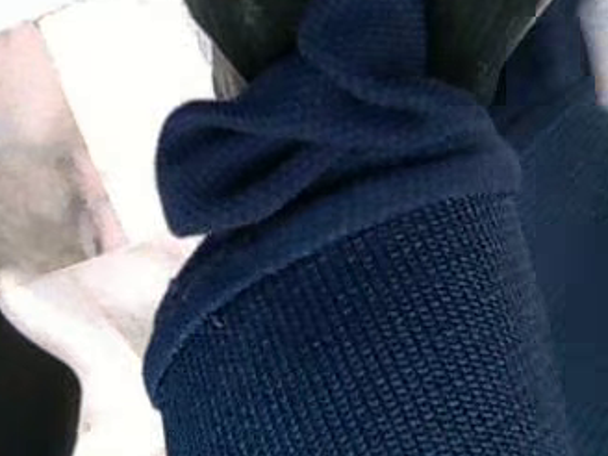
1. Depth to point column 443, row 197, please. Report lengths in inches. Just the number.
2.8
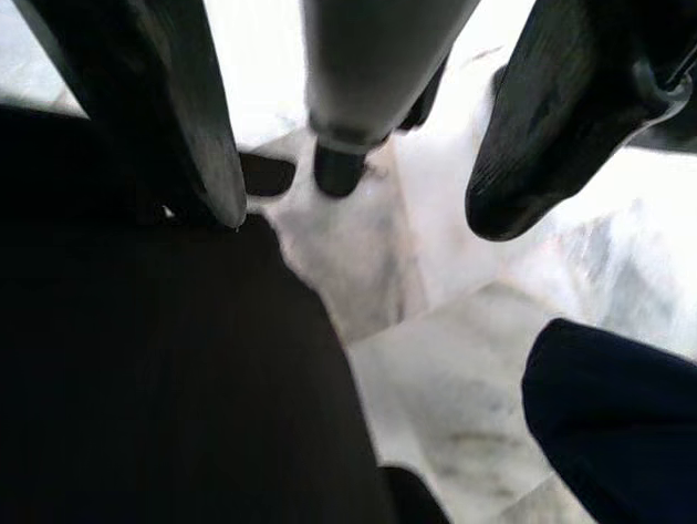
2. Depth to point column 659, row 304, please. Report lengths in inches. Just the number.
26.4
